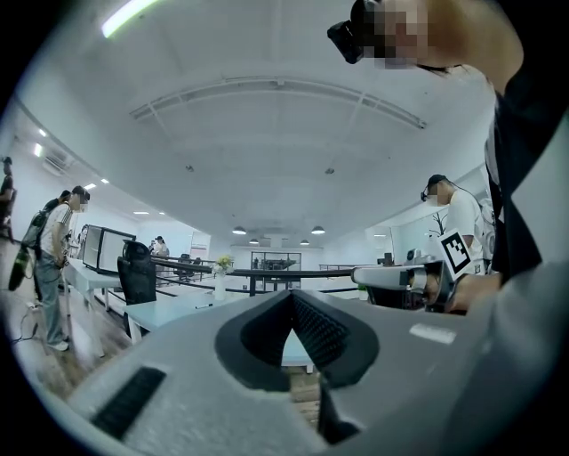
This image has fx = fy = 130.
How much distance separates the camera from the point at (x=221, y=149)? 2.78 metres
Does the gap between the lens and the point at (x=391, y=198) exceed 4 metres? No
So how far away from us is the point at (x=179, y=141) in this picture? 2.32 metres
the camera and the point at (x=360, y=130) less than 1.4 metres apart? No
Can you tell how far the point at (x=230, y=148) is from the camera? 2.79 metres
